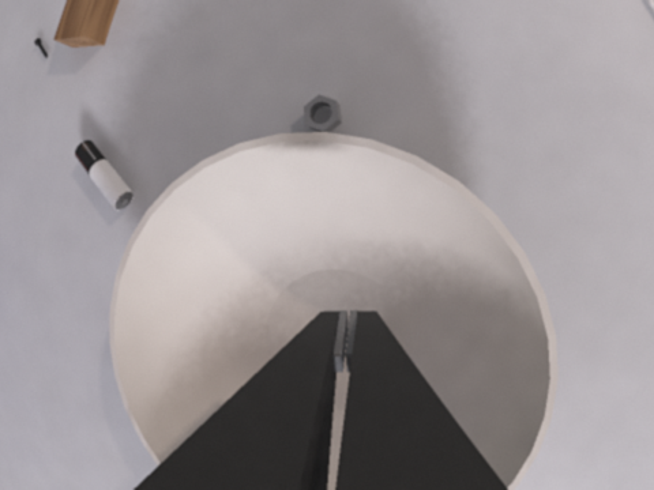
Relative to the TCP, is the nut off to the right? no
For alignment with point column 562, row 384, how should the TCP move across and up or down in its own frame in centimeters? 10.3 to the right, 7.8 down
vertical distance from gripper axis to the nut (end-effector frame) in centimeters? 5.1 up
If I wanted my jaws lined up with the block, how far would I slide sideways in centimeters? 17.4 to the left
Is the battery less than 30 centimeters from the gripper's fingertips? yes
